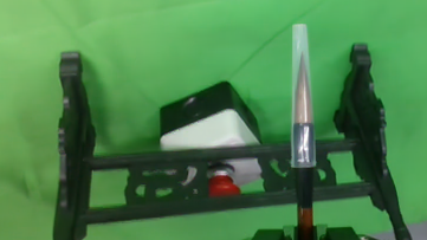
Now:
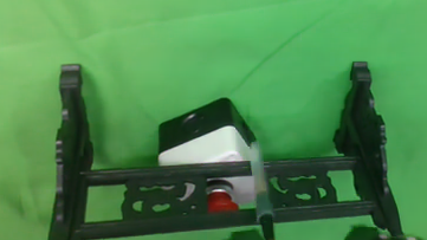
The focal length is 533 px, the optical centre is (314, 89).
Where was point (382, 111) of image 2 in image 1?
[382, 94]
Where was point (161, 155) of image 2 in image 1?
[163, 138]
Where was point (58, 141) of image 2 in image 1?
[60, 130]
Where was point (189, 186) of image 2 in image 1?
[191, 170]
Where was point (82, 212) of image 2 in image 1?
[86, 197]
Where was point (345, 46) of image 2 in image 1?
[345, 29]
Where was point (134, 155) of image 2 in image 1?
[136, 137]
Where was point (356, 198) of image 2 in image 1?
[356, 178]
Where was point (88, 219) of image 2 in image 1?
[92, 204]
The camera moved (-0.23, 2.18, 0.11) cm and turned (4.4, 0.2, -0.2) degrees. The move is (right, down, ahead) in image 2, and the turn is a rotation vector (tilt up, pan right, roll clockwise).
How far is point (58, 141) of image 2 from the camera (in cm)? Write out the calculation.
In image 1: (60, 130)
Lens distortion: small
With the camera's turn undone = (60, 130) rotated by (-4.4, -0.2, 0.2) degrees = (55, 171)
Disparity in y = 171 − 141 = 30 px
Pixels from centre = 171 − 89 = 82 px
Depth = (focal length × move down − pixels from centre × move ahead) ÷ disparity = (533 × 2.18 − 82 × 0.11) ÷ 30 = (1161.94 − 9.02) ÷ 30 = 1152.92 ÷ 30 = 38.4 cm
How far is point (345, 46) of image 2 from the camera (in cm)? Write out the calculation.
In image 1: (345, 29)
Lens distortion: small
With the camera's turn undone = (345, 29) rotated by (-4.4, -0.2, 0.2) degrees = (343, 70)
Disparity in y = 70 − 46 = 24 px
Pixels from centre = 70 − 89 = -19 px
Depth = (focal length × move down − pixels from centre × move ahead) ÷ disparity = (533 × 2.18 − (-19) × 0.11) ÷ 24 = (1161.94 − (-2.09)) ÷ 24 = 1164.03 ÷ 24 = 48.5 cm
